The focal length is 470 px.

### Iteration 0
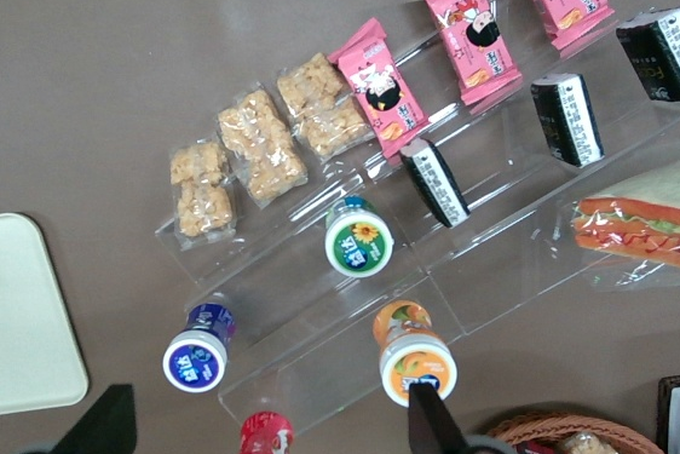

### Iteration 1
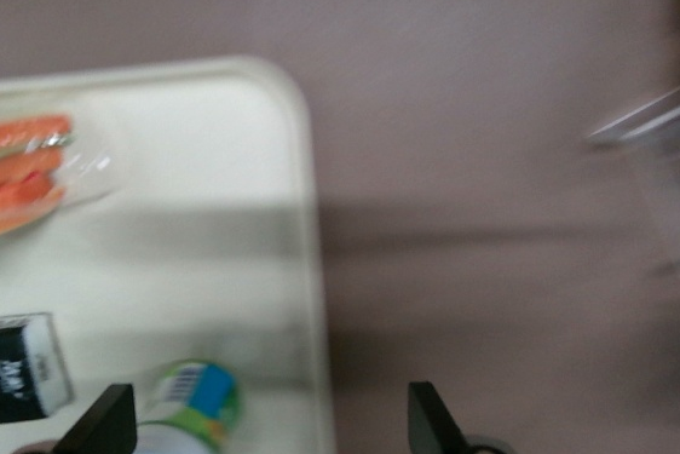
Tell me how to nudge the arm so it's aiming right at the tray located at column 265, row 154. Left by 0.012 m; up by 0.079 m.
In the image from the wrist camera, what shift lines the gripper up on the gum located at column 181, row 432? Left by 0.046 m; down by 0.045 m.
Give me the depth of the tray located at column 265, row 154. 0.243 m.
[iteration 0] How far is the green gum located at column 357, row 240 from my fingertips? 0.241 m.
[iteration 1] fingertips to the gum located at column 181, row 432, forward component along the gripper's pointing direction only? 0.047 m.
